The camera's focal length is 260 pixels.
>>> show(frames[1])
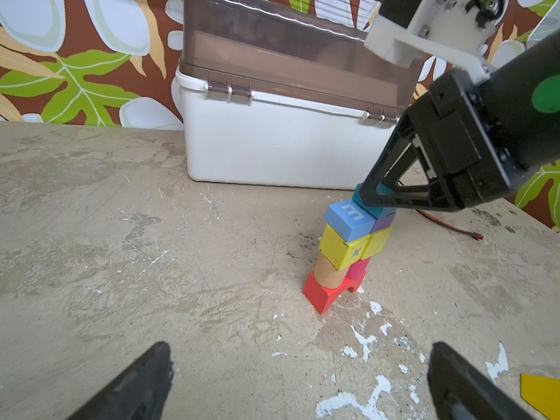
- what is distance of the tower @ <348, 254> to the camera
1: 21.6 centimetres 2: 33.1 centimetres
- 1
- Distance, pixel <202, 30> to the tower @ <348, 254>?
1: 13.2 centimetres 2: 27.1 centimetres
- 2
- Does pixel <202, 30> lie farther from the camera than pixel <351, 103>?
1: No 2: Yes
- 1
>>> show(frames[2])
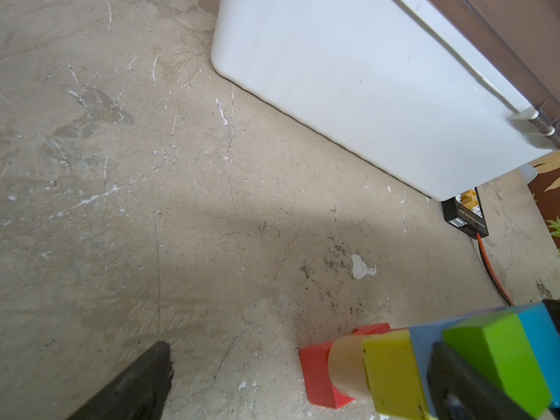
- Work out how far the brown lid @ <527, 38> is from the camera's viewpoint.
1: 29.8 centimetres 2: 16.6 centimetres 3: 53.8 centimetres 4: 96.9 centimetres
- 2
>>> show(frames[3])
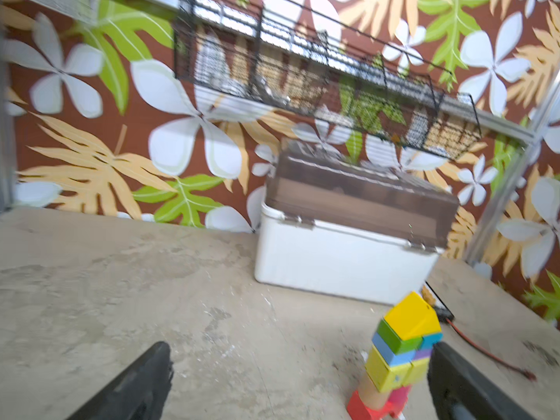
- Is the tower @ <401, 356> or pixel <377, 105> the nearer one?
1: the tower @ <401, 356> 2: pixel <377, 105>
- 1
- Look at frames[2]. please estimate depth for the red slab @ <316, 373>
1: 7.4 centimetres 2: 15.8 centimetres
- 2
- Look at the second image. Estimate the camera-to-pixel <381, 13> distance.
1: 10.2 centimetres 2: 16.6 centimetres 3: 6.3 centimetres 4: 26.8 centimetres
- 2
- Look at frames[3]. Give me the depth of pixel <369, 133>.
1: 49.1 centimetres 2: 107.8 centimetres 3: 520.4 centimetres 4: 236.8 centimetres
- 1
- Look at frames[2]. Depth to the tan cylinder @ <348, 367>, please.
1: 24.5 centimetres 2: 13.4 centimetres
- 2
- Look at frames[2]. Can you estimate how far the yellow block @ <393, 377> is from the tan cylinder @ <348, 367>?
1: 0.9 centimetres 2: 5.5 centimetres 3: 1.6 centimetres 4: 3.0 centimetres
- 4
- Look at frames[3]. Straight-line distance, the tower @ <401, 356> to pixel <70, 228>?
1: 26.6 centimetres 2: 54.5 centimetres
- 2
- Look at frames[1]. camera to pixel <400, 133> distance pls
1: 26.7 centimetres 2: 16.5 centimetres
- 2
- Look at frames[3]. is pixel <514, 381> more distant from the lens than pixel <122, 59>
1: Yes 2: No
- 2
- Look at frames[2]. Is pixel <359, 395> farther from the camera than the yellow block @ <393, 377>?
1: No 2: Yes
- 2
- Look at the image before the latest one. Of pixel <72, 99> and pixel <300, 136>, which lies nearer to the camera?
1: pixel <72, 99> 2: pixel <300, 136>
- 1
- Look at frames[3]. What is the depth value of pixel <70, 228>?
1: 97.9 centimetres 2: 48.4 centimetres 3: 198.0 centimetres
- 2
